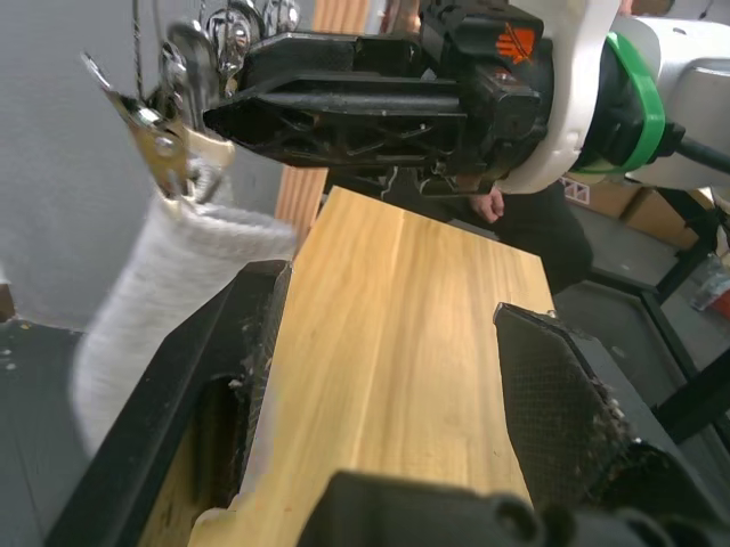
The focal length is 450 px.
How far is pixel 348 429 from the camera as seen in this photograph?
33.2 centimetres

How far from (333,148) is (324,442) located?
0.25 metres

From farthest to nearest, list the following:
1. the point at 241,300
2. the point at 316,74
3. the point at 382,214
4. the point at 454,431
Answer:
the point at 382,214
the point at 454,431
the point at 316,74
the point at 241,300

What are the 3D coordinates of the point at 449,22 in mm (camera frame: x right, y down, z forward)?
(24, -69, 122)

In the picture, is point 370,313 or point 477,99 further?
point 370,313

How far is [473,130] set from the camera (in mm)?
124

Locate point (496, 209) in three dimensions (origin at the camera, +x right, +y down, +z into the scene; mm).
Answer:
(244, -119, 823)

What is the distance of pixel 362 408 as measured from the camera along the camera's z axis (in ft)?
1.14

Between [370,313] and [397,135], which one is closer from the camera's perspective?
[397,135]

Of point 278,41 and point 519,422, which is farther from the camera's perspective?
point 278,41

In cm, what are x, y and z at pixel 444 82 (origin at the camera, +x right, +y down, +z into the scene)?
(2.2, -5.2, 12.2)

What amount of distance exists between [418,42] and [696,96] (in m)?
0.10

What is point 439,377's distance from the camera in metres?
0.38

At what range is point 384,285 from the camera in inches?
18.72

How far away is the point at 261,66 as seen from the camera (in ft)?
0.43

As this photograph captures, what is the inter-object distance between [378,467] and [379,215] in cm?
35.2

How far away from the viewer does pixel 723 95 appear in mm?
147

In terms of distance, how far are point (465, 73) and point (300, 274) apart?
37.7 cm

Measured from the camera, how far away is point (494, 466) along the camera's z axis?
0.32m

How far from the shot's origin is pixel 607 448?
0.06m

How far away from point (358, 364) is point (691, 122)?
0.29m

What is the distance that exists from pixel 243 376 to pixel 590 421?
5.0 centimetres

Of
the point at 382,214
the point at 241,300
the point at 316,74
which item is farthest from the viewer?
the point at 382,214
